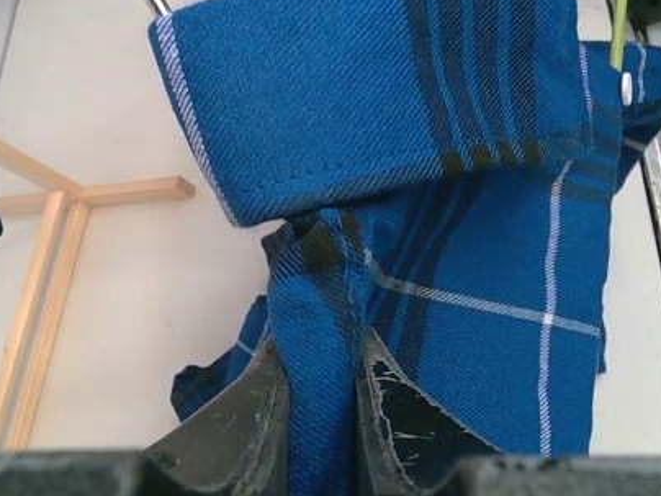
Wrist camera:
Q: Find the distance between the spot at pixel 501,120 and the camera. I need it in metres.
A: 0.128 metres
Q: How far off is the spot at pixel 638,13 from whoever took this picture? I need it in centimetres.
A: 44.1 centimetres
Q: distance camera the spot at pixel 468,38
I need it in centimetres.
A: 12.5 centimetres
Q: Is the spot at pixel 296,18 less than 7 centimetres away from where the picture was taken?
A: no
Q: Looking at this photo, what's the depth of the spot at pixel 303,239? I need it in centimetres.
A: 11.3 centimetres
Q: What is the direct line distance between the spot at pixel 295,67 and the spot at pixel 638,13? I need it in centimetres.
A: 41.7 centimetres
